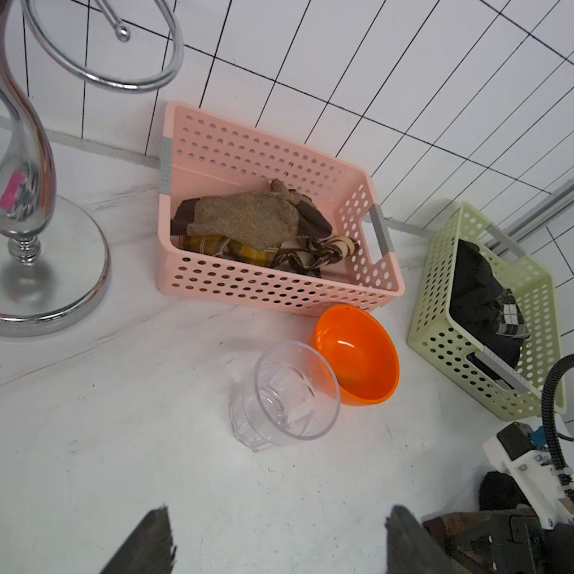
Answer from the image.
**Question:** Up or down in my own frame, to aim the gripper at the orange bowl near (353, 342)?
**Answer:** down

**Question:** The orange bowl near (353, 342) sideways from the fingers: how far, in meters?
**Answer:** right: 0.109 meters

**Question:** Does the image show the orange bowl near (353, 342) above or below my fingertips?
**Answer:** above

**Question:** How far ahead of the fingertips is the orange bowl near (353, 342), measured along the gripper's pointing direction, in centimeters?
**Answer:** approximately 33.3 centimeters

